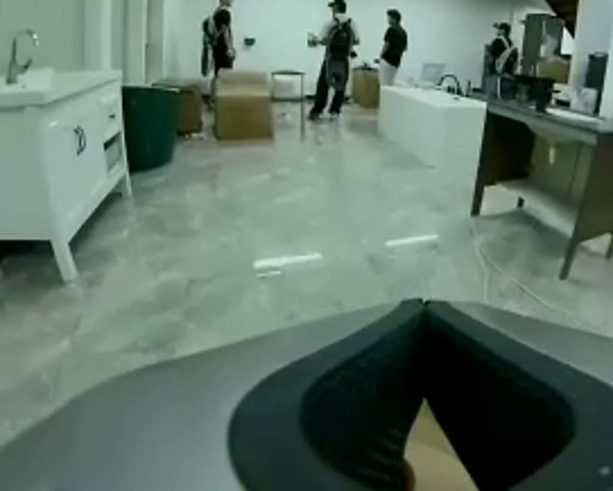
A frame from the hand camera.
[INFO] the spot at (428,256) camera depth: 167.6 cm
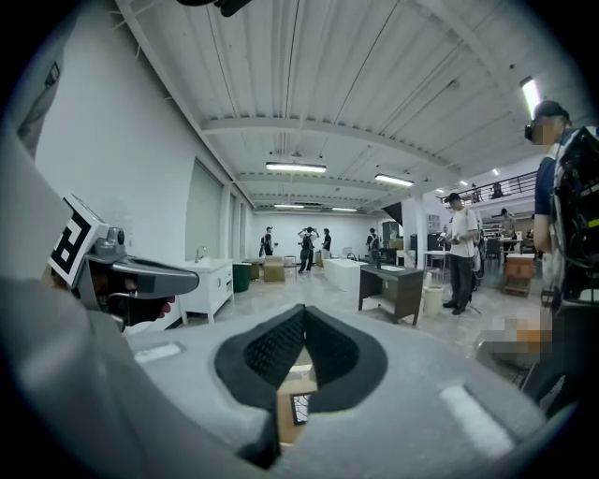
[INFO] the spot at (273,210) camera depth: 515.4 cm
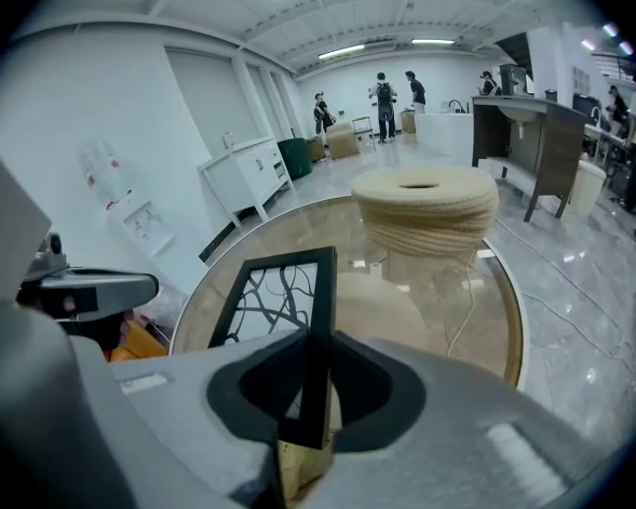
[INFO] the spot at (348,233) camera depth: 43.6 cm
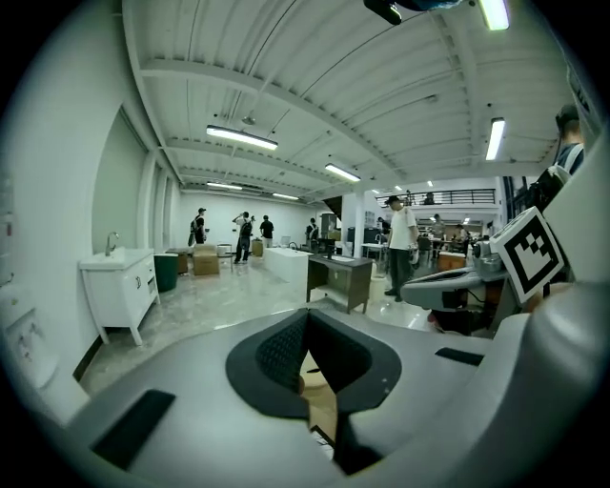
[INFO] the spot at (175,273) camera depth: 201.1 cm
